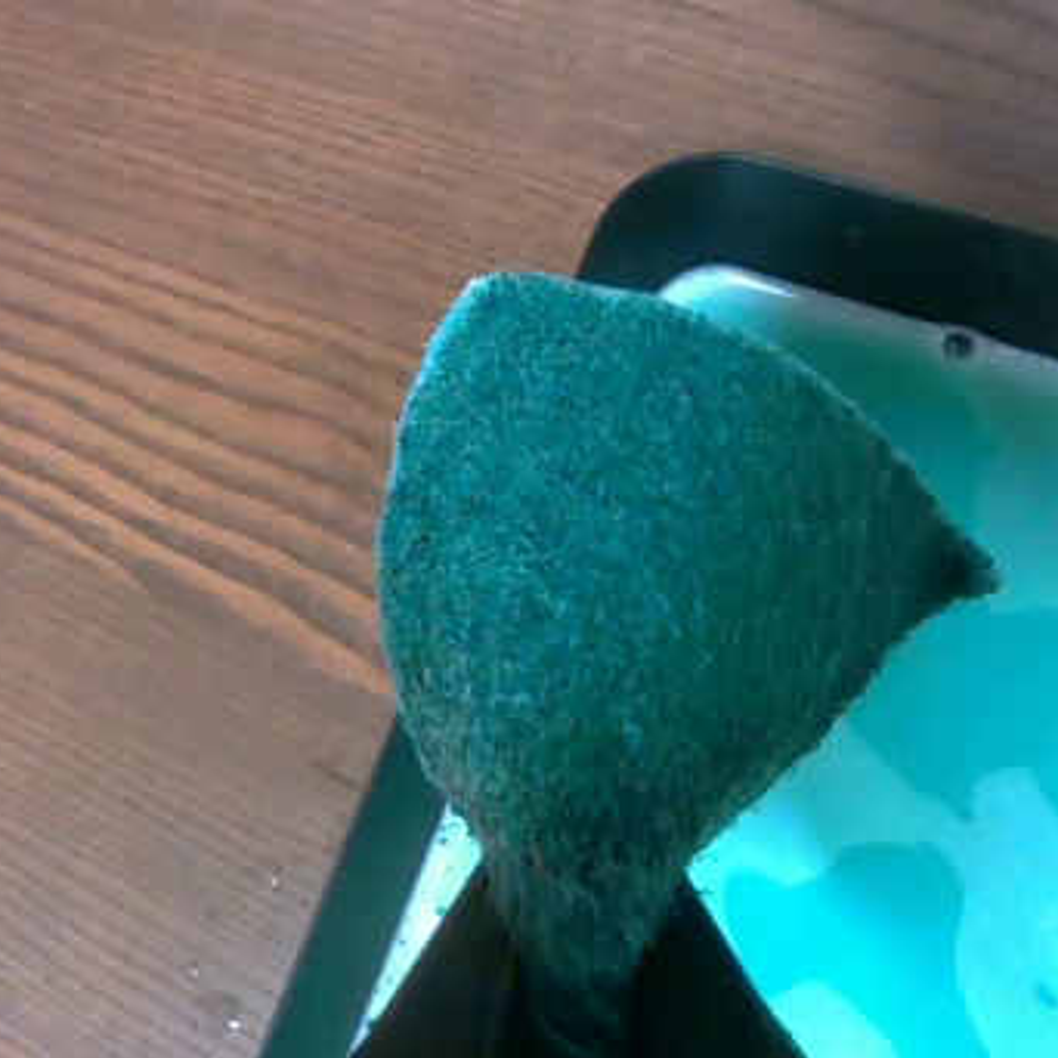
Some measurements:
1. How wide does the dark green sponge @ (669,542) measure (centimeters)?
4.1
